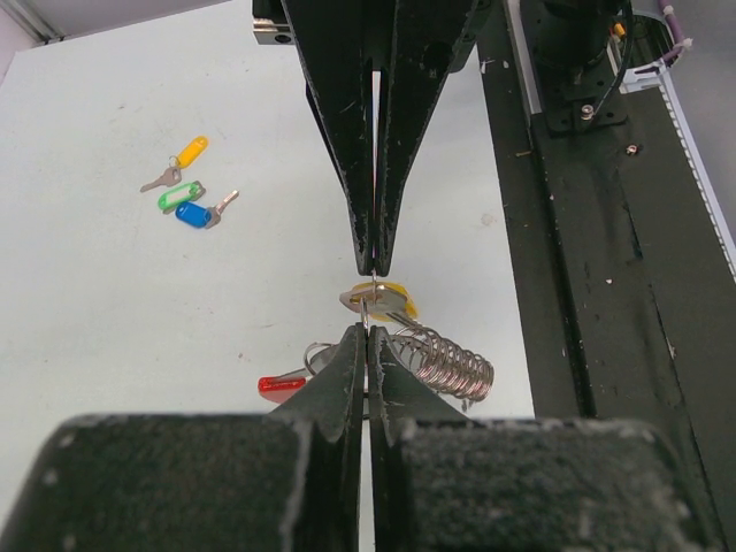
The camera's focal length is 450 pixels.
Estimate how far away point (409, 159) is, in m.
0.137
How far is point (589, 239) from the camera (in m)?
0.379
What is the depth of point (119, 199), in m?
0.531
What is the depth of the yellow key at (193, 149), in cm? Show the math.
True span: about 4.8 cm
Endpoints: (177, 166), (205, 138)
Span in pixels = sqrt((205 - 177)^2 + (166 - 138)^2) = 40 px
Distance from the camera = focal length * true span / span in pixels = 450 * 4.8 / 40 = 54.0 cm
